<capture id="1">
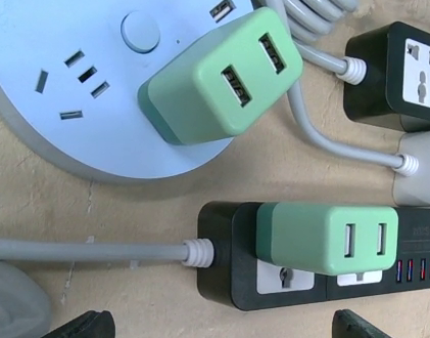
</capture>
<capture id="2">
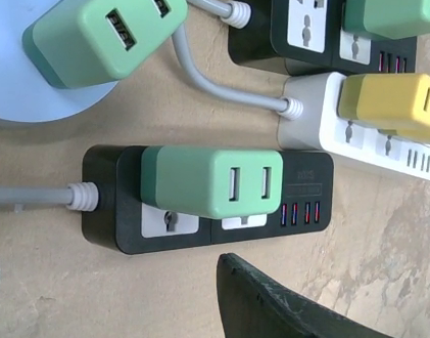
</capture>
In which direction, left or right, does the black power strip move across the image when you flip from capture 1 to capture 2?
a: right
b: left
b
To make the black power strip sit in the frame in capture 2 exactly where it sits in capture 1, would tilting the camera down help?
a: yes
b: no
b
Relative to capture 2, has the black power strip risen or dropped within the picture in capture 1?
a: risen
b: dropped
b
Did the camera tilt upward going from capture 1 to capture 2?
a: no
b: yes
a
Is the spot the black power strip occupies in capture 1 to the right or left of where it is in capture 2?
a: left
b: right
b
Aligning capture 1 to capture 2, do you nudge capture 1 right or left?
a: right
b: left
b
